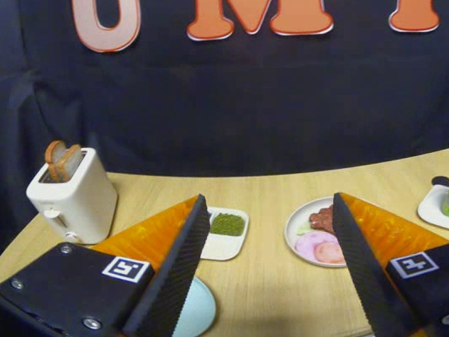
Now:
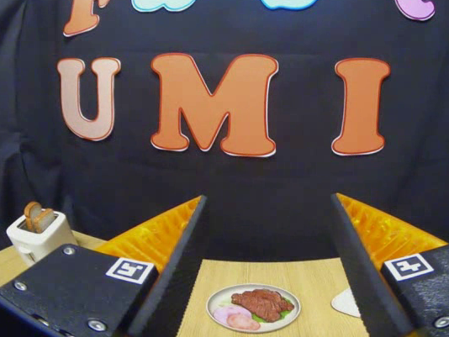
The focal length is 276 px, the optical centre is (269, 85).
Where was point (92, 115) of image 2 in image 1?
[112, 21]
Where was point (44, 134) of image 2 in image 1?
[58, 66]
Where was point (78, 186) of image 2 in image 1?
[103, 114]
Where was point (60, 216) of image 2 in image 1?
[88, 152]
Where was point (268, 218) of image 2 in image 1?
[326, 111]
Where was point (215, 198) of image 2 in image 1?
[267, 92]
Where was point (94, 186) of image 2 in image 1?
[123, 106]
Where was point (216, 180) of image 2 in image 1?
[267, 69]
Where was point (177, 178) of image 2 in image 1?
[221, 73]
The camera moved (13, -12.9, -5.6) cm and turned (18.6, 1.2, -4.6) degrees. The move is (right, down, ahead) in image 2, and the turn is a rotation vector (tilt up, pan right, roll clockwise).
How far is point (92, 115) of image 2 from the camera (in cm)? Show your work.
Same point in image 1: (112, 21)
Lens distortion: too large to triangulate
Depth ~ 78.6 cm
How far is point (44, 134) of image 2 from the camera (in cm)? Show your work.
Same point in image 1: (58, 66)
Lens distortion: too large to triangulate
Depth ~ 80.0 cm
